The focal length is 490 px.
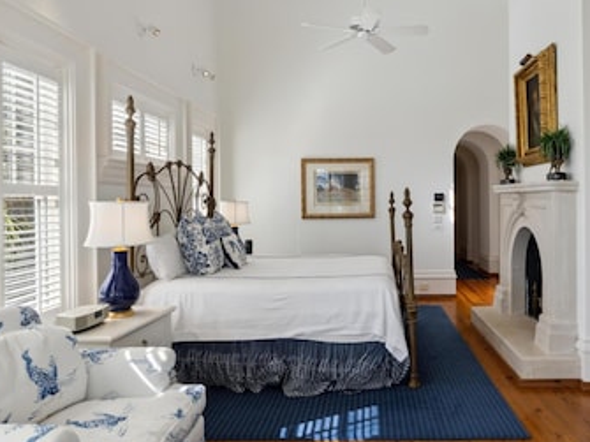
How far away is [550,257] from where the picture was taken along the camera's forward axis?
11.4 ft

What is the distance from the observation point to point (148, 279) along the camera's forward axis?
14.5ft

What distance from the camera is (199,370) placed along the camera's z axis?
12.0ft

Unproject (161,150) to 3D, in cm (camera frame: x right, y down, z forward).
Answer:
(-128, -71, 515)

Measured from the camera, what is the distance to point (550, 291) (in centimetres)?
351

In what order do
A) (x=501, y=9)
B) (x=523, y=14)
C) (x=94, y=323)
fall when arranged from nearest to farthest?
(x=94, y=323), (x=523, y=14), (x=501, y=9)

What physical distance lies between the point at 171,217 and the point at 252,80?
8.86ft

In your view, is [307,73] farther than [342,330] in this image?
Yes

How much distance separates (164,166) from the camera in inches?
190

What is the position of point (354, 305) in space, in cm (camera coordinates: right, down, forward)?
(44, 59, 343)

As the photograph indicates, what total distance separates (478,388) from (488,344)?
1102 mm

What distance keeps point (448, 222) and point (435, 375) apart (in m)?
3.37

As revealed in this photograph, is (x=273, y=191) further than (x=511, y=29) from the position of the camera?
Yes

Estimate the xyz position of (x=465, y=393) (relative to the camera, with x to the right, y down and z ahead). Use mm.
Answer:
(1194, 1192, 3299)

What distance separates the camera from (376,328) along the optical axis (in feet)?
11.1

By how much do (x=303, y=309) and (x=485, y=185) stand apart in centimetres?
687

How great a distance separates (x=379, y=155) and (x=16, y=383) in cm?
544

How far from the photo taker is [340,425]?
3004 mm

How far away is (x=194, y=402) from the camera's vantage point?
2.28 meters

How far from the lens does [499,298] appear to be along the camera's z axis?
494 cm

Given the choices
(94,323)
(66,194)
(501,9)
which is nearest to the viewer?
(94,323)

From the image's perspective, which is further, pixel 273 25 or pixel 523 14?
pixel 273 25

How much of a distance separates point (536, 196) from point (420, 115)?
3.20 m
